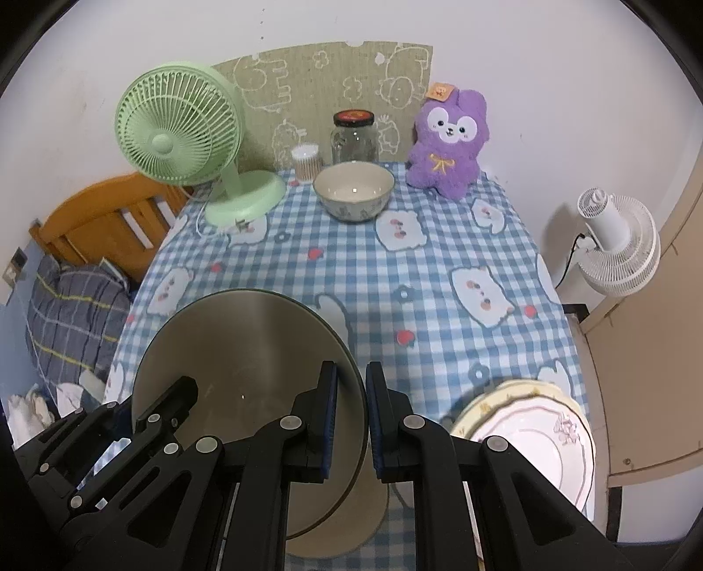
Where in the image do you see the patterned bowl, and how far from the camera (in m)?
[354, 190], 0.426 m

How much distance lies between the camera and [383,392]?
0.096 meters

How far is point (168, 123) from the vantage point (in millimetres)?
228

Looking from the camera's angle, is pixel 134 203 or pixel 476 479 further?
pixel 134 203

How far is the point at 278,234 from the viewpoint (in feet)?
1.393

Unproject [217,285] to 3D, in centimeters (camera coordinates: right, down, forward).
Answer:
(-20.0, -2.5, 37.5)

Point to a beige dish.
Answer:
(352, 522)

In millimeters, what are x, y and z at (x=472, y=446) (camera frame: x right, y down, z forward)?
(39, 46, 71)

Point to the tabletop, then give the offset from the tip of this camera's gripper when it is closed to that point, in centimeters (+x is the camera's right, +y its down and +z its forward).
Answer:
(440, 272), offset (12.7, -7.8, 23.6)

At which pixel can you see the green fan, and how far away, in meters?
(179, 128), 0.240 meters

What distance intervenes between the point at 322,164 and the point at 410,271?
335 mm

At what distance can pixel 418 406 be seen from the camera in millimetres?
270

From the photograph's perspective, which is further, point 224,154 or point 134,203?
point 134,203

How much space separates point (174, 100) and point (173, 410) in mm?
337

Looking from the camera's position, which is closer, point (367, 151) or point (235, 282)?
point (235, 282)

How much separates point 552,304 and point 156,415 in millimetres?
461

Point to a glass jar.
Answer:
(354,139)

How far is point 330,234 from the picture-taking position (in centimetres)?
41.7

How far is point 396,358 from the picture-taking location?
0.303 metres

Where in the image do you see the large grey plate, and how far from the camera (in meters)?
[245,372], 0.159 meters

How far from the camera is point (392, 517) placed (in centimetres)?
20.6

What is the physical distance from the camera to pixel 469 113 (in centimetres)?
35.4

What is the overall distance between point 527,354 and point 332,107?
1.738ft
